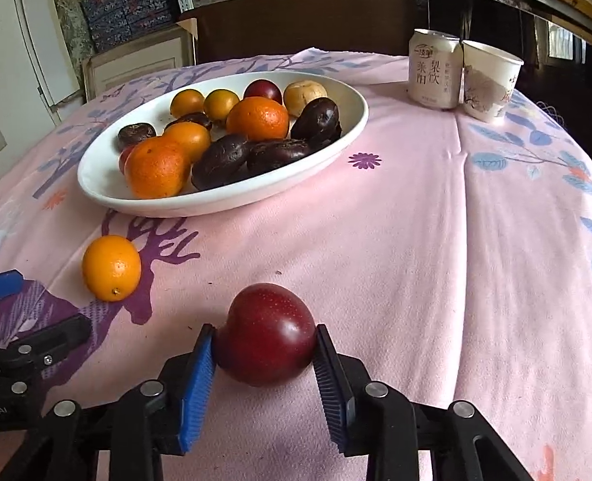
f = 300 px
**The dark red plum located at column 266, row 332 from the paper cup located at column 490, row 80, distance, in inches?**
12.8 inches.

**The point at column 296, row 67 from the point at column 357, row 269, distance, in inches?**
15.1 inches.

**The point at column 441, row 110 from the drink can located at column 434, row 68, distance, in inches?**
2.0 inches.

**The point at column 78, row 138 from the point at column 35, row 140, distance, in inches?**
41.7 inches.

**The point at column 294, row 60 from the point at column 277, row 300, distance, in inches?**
18.1 inches.

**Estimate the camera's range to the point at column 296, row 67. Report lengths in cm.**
41.1 centimetres.

